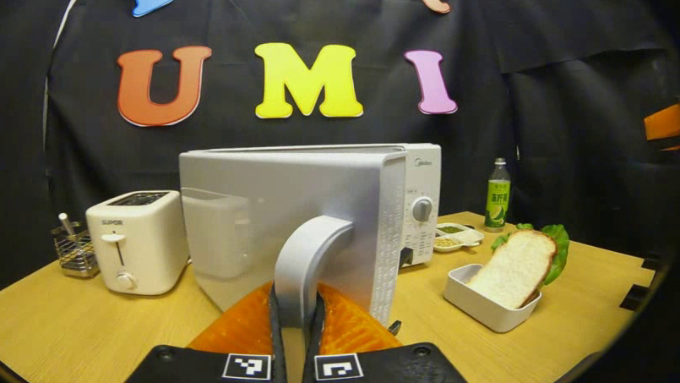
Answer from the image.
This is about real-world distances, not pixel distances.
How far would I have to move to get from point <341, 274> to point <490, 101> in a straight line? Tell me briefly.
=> roughly 44.7 inches
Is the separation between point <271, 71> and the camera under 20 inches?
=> No.
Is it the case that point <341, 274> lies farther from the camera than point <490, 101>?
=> No.
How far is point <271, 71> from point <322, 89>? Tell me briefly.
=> About 6.8 inches apart.
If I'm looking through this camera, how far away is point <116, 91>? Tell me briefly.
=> Its depth is about 21.2 inches.
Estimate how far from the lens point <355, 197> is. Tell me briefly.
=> Somewhere near 5.0 inches.
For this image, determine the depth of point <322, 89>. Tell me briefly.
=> Point <322, 89> sits about 31.1 inches away.
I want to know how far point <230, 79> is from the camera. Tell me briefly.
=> 27.1 inches, roughly.
